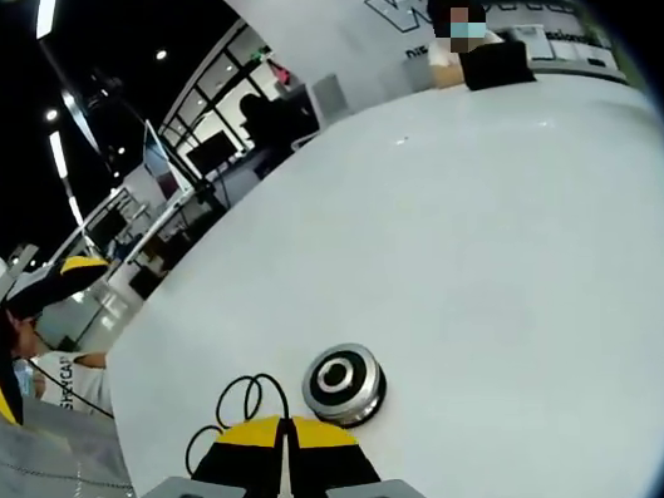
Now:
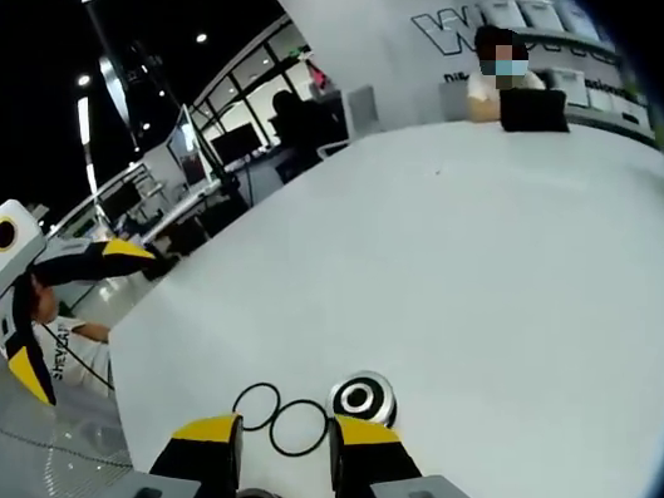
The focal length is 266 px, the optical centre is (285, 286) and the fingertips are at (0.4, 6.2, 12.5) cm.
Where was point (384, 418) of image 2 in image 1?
[369, 396]
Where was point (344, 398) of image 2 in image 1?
[321, 377]
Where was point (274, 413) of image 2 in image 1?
[256, 406]
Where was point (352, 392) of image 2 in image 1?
[329, 369]
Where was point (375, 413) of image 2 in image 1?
[358, 390]
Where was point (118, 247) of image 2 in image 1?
[75, 262]
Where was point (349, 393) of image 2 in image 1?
[326, 371]
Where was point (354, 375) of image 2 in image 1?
[331, 350]
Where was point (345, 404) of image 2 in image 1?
[322, 384]
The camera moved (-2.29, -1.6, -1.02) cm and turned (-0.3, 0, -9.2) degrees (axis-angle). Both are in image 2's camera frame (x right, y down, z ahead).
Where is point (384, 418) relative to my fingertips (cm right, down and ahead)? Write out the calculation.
Same point in image 1: (369, 396)
Lens distortion: too large to triangulate
Estimated depth ≈ 12.8 cm
Right of the camera ≈ 5.5 cm
Down from the camera ≈ 7.4 cm
Offset = (right, down, depth) - fingertips = (5.5, 7.4, 12.8) - (0.4, 6.2, 12.5) = (5.1, 1.2, 0.3) cm
Between the fingers? no
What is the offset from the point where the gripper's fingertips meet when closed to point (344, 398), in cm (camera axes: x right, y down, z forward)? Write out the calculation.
Same point in image 1: (321, 377)
Lens distortion: too large to triangulate
Estimated depth ≈ 14.6 cm
Right of the camera ≈ 3.5 cm
Down from the camera ≈ 6.7 cm
Offset = (right, down, depth) - fingertips = (3.5, 6.7, 14.6) - (0.4, 6.2, 12.5) = (3.1, 0.5, 2.1) cm
Between the fingers? no
